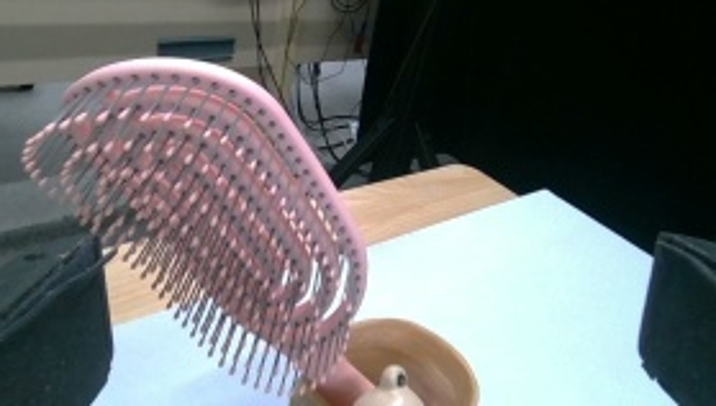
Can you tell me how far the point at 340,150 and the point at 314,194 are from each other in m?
1.762

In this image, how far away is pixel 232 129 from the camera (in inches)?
6.04

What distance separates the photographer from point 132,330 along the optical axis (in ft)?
1.039

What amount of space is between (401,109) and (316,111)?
0.603m

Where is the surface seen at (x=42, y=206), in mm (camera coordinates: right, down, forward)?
(-807, 9, 1363)

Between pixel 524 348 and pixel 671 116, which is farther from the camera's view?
pixel 671 116

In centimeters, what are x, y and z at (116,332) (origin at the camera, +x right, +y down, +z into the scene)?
(-14.1, 7.5, 31.2)

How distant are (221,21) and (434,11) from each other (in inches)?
21.34

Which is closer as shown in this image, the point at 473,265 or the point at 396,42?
the point at 473,265

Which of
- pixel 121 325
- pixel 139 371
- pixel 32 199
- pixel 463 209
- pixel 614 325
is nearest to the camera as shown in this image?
pixel 139 371

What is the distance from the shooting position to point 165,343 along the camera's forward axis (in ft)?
1.031

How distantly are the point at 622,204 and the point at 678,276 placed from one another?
132.9 centimetres

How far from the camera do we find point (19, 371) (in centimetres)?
6.3

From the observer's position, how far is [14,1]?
3.631 ft

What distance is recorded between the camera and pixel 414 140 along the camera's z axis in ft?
4.855

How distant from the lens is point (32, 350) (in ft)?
0.214

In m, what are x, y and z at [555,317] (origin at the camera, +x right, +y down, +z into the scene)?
(0.143, 0.084, 0.415)

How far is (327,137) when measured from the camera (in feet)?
6.396

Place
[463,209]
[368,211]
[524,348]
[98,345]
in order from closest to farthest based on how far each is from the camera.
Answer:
[98,345], [524,348], [368,211], [463,209]

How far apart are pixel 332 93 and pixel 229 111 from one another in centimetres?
196.1

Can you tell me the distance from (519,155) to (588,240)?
0.989 meters

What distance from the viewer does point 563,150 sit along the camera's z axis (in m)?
1.387

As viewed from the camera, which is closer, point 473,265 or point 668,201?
point 473,265
